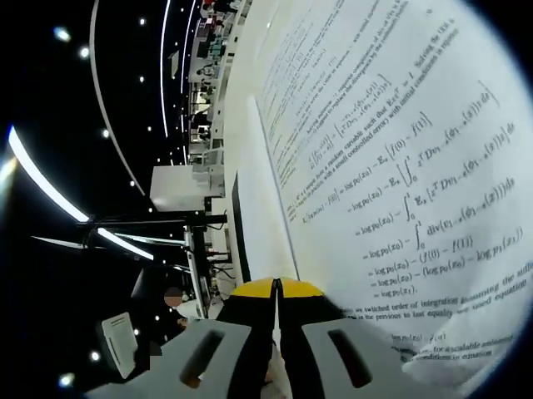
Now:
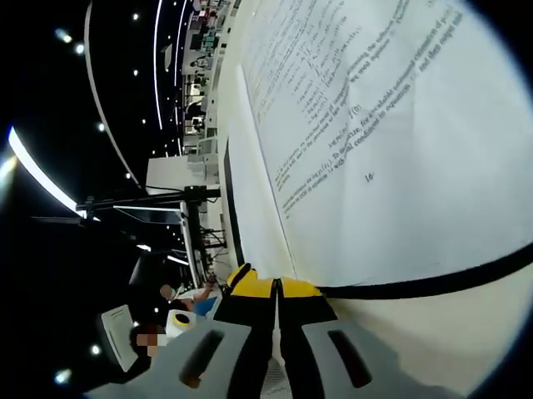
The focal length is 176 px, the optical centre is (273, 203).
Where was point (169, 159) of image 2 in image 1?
[174, 168]
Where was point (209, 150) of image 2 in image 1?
[214, 160]
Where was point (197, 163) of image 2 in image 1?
[202, 173]
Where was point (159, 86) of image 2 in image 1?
[165, 93]
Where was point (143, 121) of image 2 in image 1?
[149, 129]
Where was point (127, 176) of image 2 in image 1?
[132, 184]
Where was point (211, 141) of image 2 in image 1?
[216, 152]
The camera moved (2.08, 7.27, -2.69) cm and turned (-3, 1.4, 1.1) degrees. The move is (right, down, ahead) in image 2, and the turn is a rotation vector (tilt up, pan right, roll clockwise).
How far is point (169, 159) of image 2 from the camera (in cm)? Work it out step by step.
Match in image 1: (174, 168)
Lens distortion: too large to triangulate
Estimated depth ≈ 411.8 cm
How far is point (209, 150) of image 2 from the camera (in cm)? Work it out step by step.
Match in image 1: (214, 160)
Lens distortion: too large to triangulate
Estimated depth ≈ 309.9 cm
